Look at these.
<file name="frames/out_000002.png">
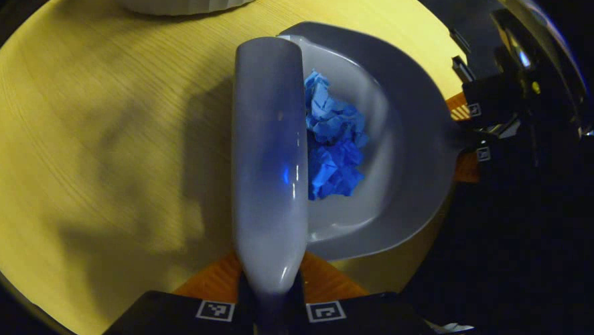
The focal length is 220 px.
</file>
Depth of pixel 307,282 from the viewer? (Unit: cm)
9.5 cm
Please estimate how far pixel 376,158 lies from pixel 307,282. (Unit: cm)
13.4 cm
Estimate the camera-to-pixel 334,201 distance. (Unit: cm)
16.9 cm
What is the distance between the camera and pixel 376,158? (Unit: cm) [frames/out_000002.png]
18.4 cm
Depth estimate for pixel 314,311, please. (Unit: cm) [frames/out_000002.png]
6.8 cm
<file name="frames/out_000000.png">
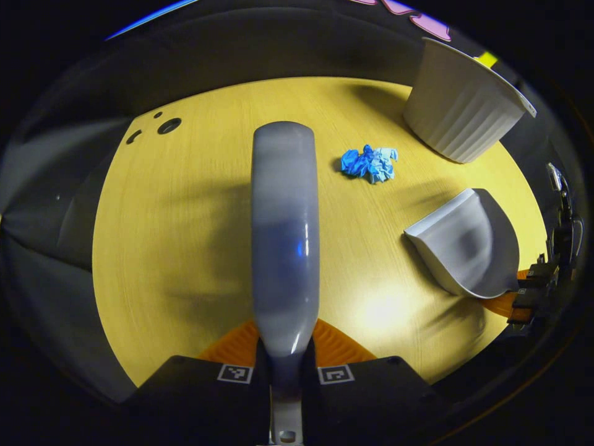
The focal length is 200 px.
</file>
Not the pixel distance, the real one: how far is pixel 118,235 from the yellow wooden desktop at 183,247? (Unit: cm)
12.9 cm
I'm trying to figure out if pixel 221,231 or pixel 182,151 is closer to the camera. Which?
Pixel 221,231
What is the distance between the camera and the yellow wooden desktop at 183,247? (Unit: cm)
20.2 cm
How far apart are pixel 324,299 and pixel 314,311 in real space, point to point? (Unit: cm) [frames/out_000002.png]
1.6 cm
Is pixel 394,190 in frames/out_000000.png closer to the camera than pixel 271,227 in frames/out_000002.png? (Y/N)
N
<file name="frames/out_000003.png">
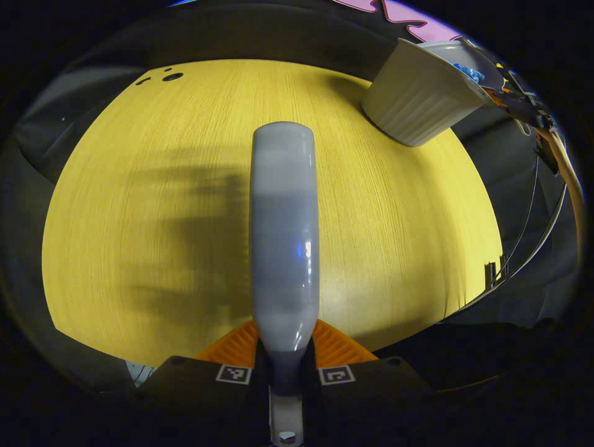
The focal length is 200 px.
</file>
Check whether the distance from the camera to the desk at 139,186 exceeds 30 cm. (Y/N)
N
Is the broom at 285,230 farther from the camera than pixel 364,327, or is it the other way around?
Pixel 364,327
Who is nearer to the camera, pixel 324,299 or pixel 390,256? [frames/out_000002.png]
Pixel 324,299
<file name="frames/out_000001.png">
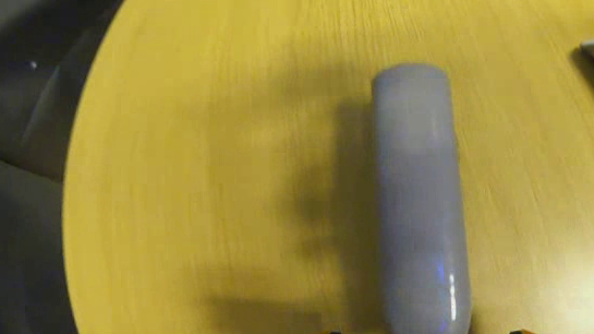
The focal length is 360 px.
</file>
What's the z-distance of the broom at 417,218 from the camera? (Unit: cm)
12.1 cm
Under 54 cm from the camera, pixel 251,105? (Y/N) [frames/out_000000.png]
Y
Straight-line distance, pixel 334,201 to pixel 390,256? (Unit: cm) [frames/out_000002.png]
11.9 cm
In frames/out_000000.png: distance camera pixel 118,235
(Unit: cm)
20.2 cm
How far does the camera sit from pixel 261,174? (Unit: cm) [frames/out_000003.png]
9.8 cm
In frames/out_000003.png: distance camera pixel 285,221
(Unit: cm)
9.4 cm
